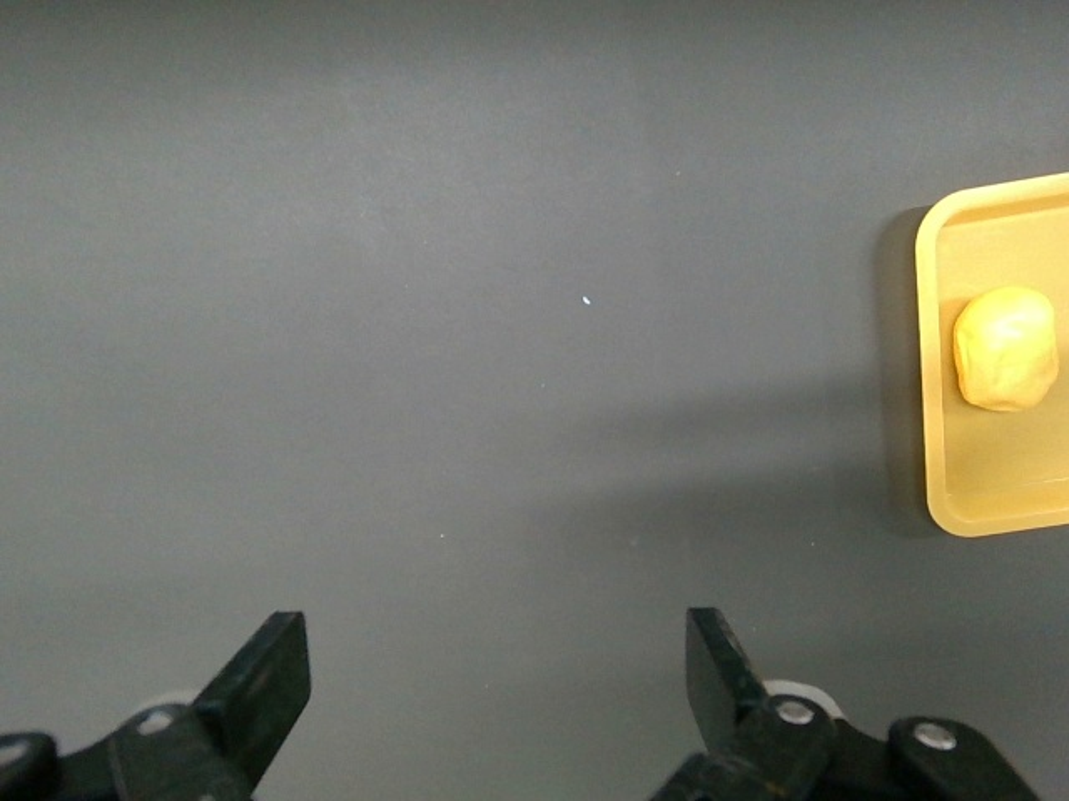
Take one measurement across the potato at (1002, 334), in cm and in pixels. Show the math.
Physical size ≈ 9.0 cm
Edges: (998, 289), (1011, 411)
Size in the image = √((1011 − 998)² + (411 − 289)²) = 123 px
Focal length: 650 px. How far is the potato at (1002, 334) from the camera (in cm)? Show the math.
Distance = focal length × physical size / size in the image = 650 × 9.0 / 123 = 47.6 cm
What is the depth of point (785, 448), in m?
0.52
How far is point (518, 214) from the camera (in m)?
0.49
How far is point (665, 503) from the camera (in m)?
0.53
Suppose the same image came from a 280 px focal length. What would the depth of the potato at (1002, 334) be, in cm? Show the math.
Distance = focal length × physical size / size in the image = 280 × 9.0 / 123 = 20.5 cm
